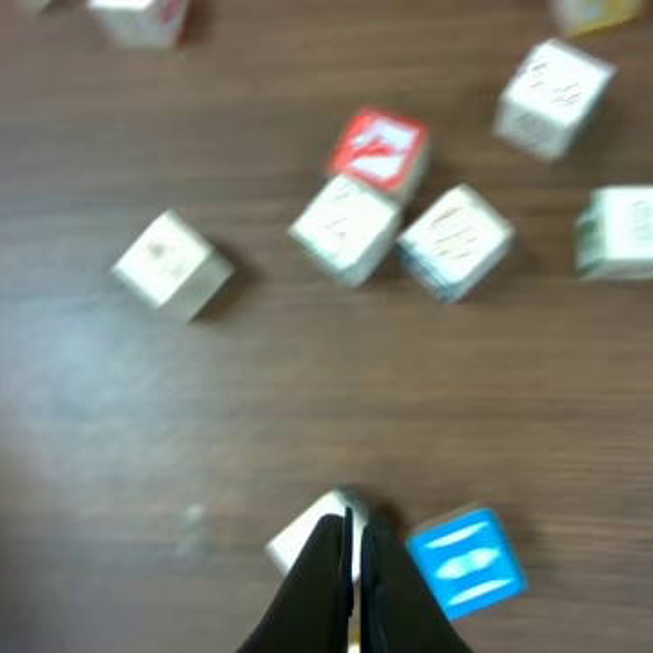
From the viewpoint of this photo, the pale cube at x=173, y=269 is 23.9 centimeters away.
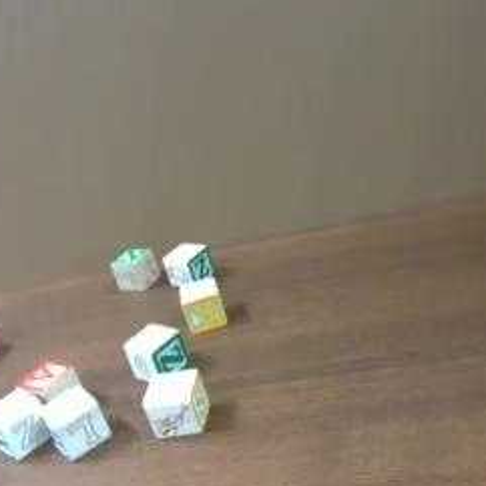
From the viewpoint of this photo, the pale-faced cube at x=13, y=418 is 40.7 centimeters away.
